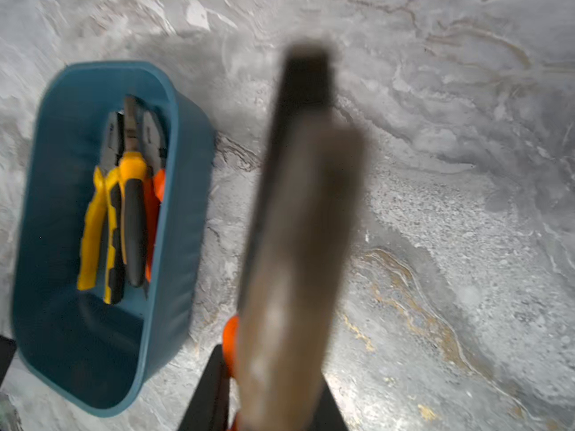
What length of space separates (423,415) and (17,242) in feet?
1.128

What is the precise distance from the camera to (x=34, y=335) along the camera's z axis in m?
0.260

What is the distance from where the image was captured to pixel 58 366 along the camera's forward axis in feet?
0.811

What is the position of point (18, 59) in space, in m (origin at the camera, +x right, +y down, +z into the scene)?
(-0.363, -0.196, 0.362)

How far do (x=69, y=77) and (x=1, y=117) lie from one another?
0.247 meters

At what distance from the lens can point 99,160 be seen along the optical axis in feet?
0.947

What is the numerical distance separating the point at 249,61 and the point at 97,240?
0.226m

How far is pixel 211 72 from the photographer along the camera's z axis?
0.259 m

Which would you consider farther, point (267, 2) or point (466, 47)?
point (267, 2)

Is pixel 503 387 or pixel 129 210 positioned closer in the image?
pixel 503 387

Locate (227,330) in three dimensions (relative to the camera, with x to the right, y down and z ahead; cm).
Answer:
(-1.9, 3.2, 9.3)

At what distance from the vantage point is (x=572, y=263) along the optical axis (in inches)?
7.07

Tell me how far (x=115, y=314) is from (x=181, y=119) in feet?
0.675

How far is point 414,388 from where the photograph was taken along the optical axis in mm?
206

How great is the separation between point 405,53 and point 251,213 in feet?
0.513

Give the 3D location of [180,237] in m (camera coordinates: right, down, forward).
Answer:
(-0.080, 0.015, 0.217)

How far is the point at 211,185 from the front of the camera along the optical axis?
0.259 m

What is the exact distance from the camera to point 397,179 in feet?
0.683

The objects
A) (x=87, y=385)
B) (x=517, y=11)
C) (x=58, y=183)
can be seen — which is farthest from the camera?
(x=58, y=183)

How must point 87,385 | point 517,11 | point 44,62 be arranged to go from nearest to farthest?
point 517,11 < point 87,385 < point 44,62

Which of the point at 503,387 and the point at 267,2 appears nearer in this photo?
the point at 503,387

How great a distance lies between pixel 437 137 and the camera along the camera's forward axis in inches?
7.87

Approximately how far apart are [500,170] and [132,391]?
26.8 centimetres
